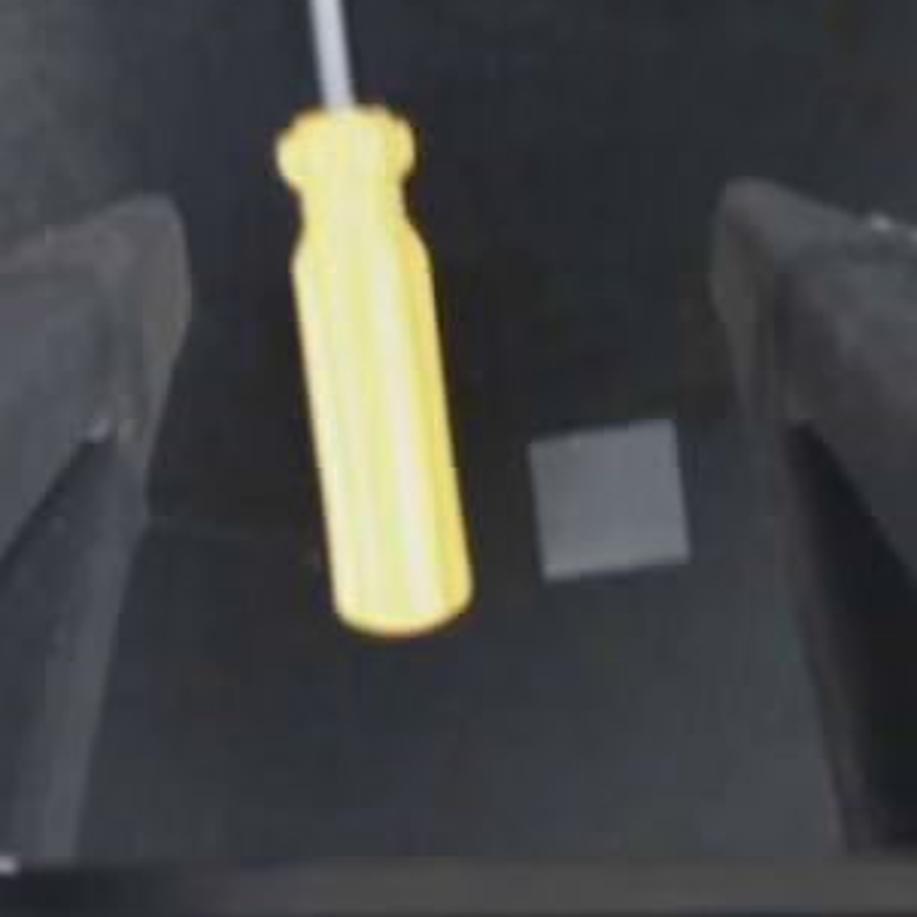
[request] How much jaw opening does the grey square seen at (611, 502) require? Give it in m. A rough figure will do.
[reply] 0.02 m
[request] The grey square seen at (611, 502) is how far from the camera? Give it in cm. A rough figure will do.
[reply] 27 cm
